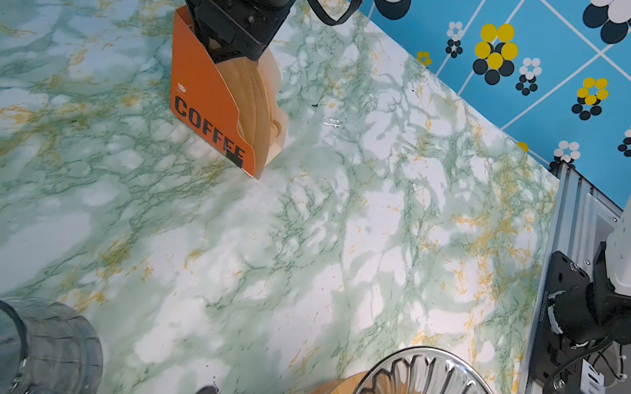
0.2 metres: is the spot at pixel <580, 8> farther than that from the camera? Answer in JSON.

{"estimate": true}

